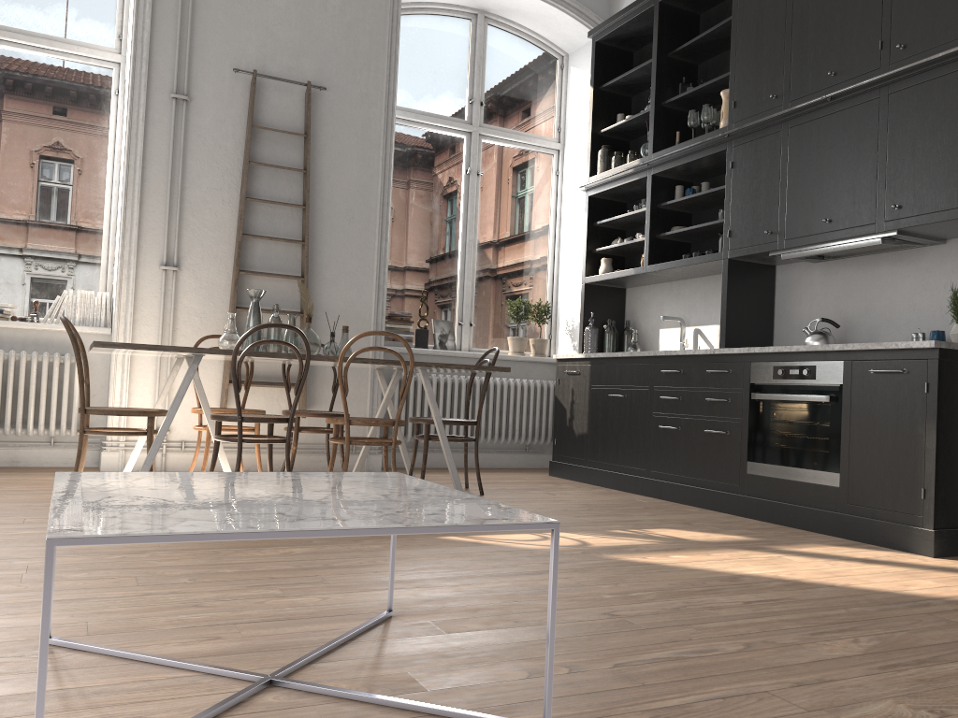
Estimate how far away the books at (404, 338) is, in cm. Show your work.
Edges: (384, 339), (413, 338)
Real size: about 23.2 cm
Apparent size = sqrt((413 - 384)^2 + (339 - 338)^2) = 29 px
Focal length: about 830 px
Depth = focal length * real size / apparent size = 830 * 23.2 / 29 = 664.0 cm
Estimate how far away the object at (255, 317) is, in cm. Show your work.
Edges: (255, 289), (253, 342)
Real size: about 31.5 cm
Apparent size = sqrt((255 - 253)^2 + (342 - 289)^2) = 53 px
Depth = focal length * real size / apparent size = 830 * 31.5 / 53 = 493.3 cm
